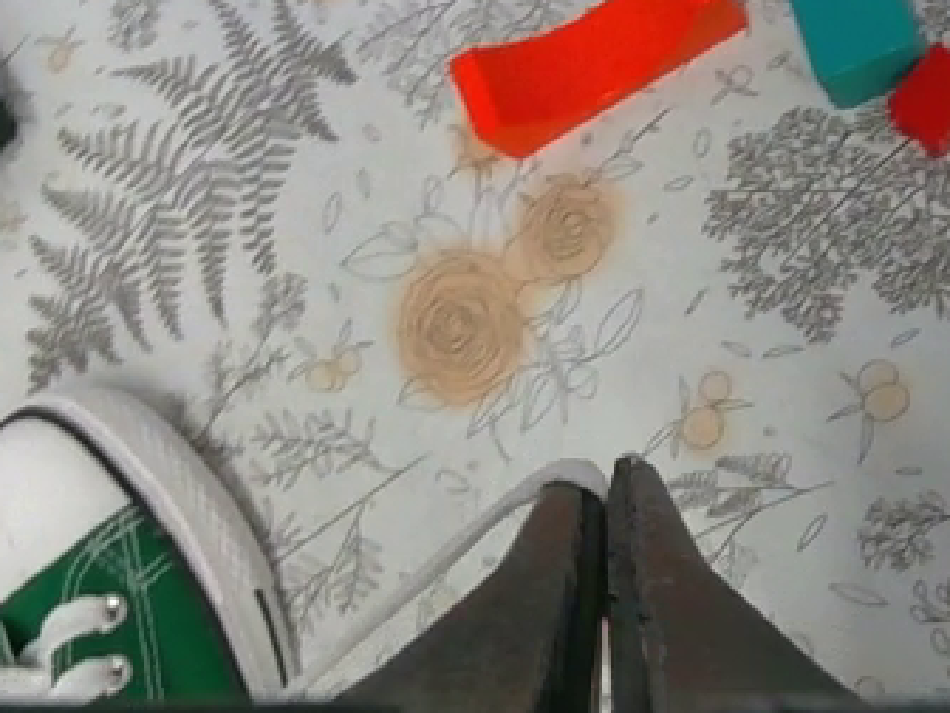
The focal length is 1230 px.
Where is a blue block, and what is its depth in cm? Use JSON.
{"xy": [863, 43], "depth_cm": 28.6}
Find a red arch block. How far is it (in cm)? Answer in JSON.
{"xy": [538, 83], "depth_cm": 33.0}
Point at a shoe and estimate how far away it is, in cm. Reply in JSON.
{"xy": [131, 615], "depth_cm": 32.8}
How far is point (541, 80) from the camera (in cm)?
33.1
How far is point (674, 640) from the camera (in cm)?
8.9
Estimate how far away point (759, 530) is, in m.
0.309
